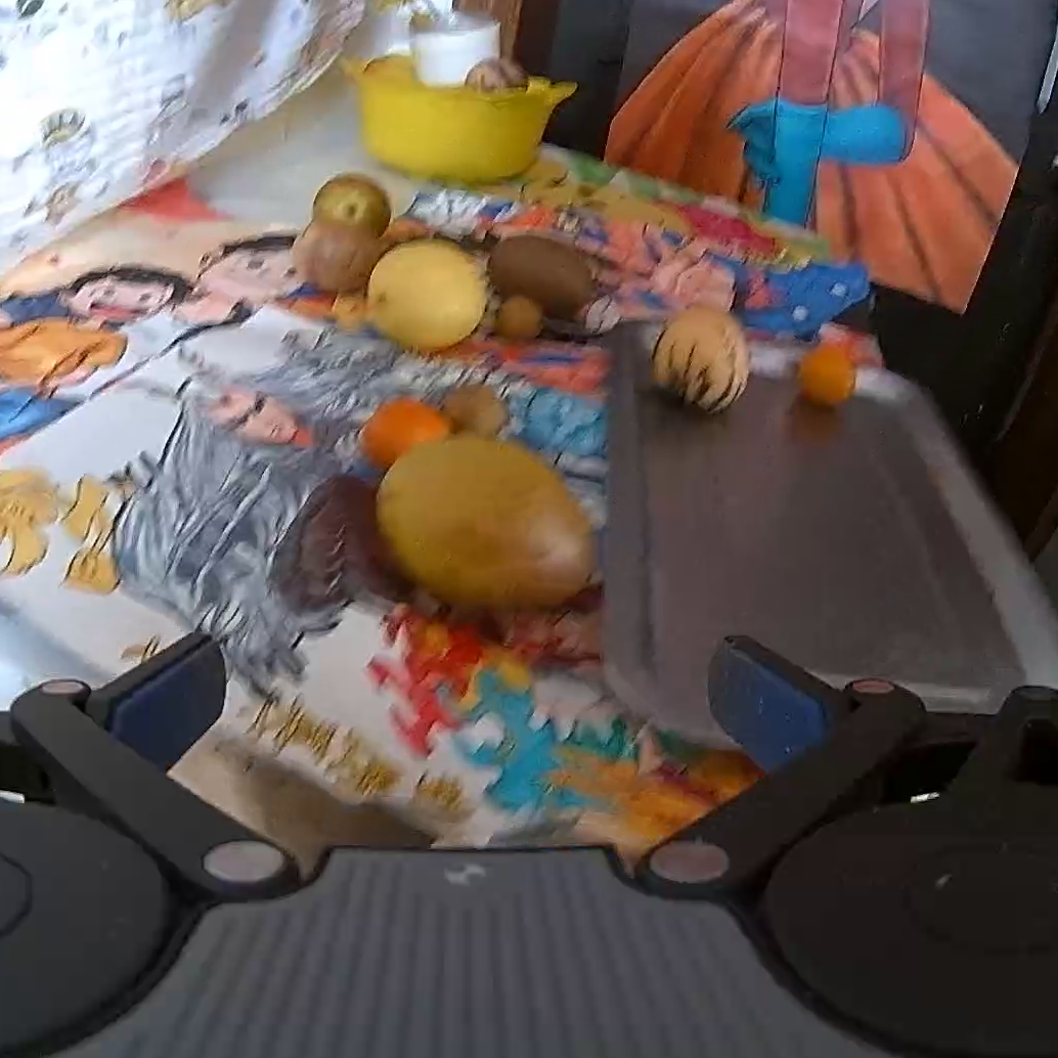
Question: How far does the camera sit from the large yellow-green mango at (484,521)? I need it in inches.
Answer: 8.6in.

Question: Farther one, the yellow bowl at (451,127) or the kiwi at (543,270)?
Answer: The yellow bowl.

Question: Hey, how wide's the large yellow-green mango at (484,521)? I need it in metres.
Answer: 0.063m.

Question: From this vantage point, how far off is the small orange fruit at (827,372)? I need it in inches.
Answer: 15.3in.

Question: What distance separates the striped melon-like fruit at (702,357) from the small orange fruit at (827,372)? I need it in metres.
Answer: 0.090m.

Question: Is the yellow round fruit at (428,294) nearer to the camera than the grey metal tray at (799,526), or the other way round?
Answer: The grey metal tray.

